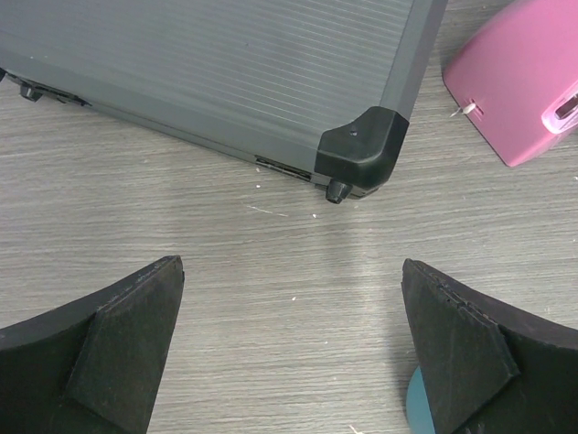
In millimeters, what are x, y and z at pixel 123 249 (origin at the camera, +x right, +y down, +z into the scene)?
(-147, 29, 356)

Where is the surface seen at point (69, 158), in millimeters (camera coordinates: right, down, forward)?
(-203, -54, 368)

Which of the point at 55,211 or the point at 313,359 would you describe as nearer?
the point at 313,359

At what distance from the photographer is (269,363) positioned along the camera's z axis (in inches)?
13.23

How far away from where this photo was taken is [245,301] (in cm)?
34.3

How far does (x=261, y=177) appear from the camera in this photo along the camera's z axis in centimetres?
35.1

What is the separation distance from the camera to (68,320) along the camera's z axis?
0.287 feet

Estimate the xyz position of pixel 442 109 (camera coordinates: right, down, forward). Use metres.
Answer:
(0.135, -0.095, 0.344)

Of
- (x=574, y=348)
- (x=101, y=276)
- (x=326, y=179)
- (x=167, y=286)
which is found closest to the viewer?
(x=574, y=348)

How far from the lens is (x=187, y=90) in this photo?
260mm

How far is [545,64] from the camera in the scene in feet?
0.803

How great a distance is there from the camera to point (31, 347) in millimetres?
67

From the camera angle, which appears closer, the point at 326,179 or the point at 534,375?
the point at 534,375

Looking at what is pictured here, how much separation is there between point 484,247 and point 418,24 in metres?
0.189

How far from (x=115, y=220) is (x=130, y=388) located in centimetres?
28.2

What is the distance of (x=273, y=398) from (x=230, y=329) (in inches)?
2.70

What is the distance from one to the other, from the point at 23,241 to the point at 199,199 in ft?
0.552

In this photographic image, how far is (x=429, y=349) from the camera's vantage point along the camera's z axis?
11.8cm

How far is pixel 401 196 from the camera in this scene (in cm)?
34.0

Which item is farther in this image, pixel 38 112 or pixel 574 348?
pixel 38 112

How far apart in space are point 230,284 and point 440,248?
0.602 ft

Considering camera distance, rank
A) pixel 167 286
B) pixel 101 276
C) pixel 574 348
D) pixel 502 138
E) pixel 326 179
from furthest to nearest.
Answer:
pixel 101 276 > pixel 502 138 > pixel 326 179 > pixel 167 286 > pixel 574 348

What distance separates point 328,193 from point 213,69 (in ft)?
0.375
